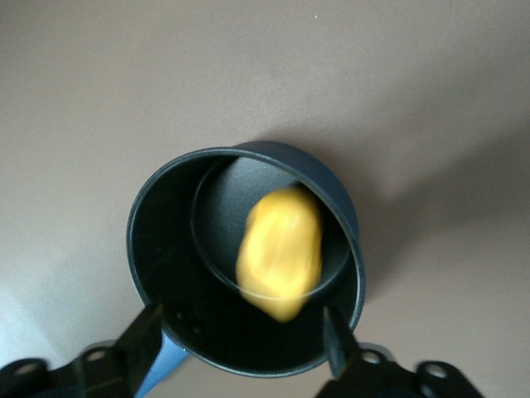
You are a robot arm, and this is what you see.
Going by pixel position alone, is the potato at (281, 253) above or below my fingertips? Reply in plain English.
The potato at (281, 253) appears above the fingertips in the picture.
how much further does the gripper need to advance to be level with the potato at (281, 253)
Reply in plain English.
The along-axis distance from the fingertips to the potato at (281, 253) works out to 6.9 cm.
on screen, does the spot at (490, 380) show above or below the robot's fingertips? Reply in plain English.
In the photo, the spot at (490, 380) is below the robot's fingertips.
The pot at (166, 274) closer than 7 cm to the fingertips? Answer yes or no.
no
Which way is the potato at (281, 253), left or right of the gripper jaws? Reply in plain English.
To reach the potato at (281, 253), the hand has to go right.
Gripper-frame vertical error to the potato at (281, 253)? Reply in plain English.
To bring the jaws onto the potato at (281, 253) vertically in the wrist view, the gripper should travel 1.4 cm up.
